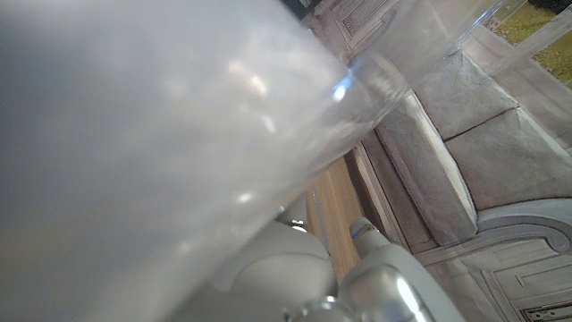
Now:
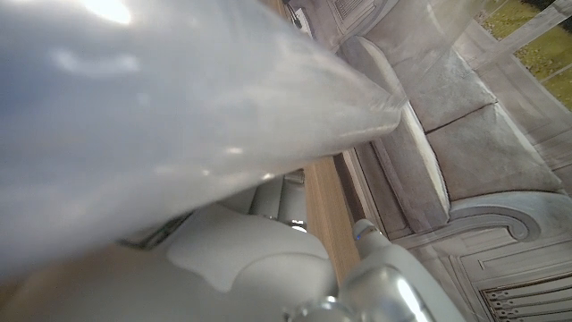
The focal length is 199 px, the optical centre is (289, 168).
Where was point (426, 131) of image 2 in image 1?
[445, 139]
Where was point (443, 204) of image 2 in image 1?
[470, 214]
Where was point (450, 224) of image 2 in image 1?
[478, 235]
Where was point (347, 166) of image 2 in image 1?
[362, 177]
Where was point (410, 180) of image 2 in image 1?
[431, 189]
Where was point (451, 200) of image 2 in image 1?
[478, 210]
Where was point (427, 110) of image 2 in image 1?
[444, 118]
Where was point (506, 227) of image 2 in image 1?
[543, 238]
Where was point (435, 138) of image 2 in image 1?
[455, 145]
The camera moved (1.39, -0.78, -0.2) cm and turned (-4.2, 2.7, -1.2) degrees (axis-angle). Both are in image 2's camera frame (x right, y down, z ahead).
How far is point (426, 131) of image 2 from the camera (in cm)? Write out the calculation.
In image 1: (445, 139)
Lens distortion: small
With the camera's turn undone = (445, 139) rotated by (4.2, -2.7, 1.2) degrees = (433, 128)
Disparity in x = 433 − 426 = 7 px, too small to triangulate
Depth by eye ≈ 48.8 cm
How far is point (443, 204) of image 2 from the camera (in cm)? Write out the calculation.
In image 1: (470, 214)
Lens distortion: small
With the camera's turn undone = (470, 214) rotated by (4.2, -2.7, 1.2) degrees = (450, 201)
Disparity in x = 450 − 443 = 7 px, too small to triangulate
Depth by eye ≈ 43.4 cm
